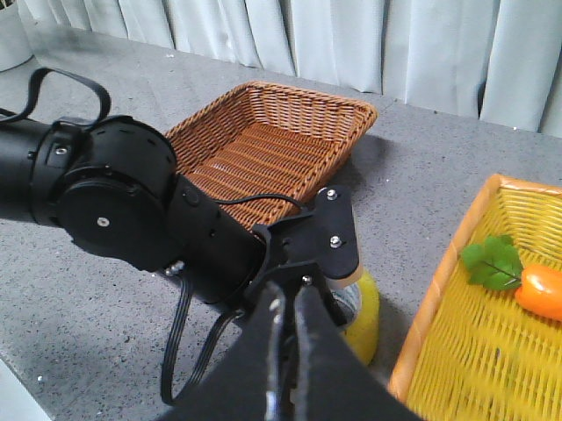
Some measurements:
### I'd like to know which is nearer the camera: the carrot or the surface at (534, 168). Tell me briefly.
The carrot, by the look of it.

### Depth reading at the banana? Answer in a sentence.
I can't spot any banana.

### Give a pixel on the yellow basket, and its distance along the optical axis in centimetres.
(492, 352), 35 cm

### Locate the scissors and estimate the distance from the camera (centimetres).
I don't see the scissors anywhere in the frame.

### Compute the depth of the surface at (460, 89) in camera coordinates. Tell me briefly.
About 61 cm from the camera.

